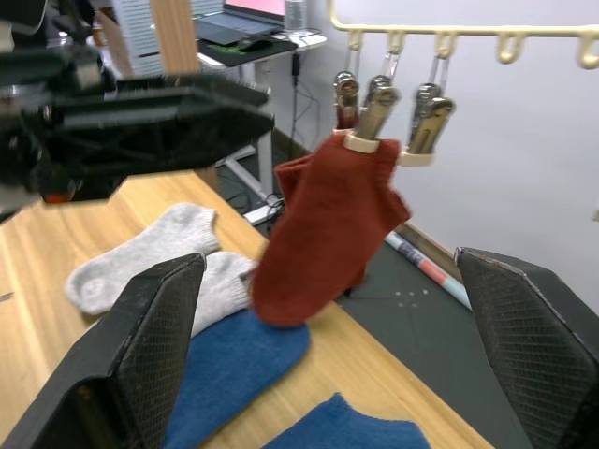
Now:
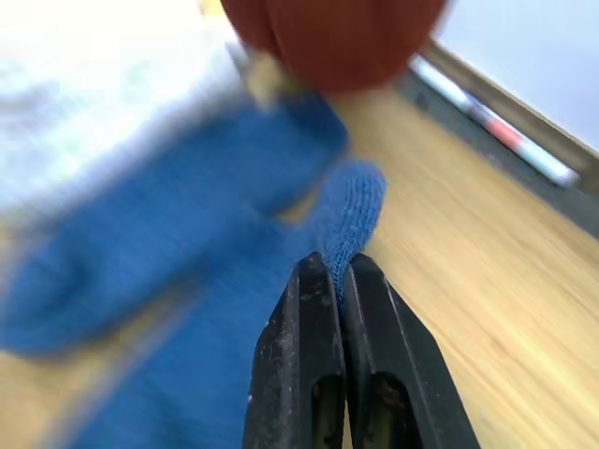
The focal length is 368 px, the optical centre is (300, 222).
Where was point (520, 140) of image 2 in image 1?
[445, 278]
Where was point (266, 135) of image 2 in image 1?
[259, 328]
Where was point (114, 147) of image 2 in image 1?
hidden
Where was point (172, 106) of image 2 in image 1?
[203, 309]
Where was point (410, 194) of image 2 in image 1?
[342, 364]
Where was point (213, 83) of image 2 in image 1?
[227, 293]
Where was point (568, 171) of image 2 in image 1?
hidden
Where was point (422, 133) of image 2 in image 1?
[349, 323]
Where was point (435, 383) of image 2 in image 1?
on the gripper
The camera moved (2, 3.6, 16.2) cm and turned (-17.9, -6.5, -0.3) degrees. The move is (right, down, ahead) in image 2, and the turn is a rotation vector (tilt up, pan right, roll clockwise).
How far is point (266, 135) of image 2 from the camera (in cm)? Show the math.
Same point in image 1: (259, 328)
Lens distortion: small
Without the rotation = (259, 328) rotated by (17.9, 6.5, 0.3) degrees = (302, 210)
Shift in y = 210 - 135 = 75 px
Pixels from centre = 210 - 222 = -12 px
Depth = (focal length * move down - pixels from centre * move ahead) / shift = (368 * 3.6 - (-12) * 16.2) / 75 = (1324.8 - (-194.4)) / 75 = 1519.2 / 75 = 20.3 cm
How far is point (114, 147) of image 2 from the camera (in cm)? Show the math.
Same point in image 1: hidden, so can't triangulate
Depth by eye ~ 19.6 cm
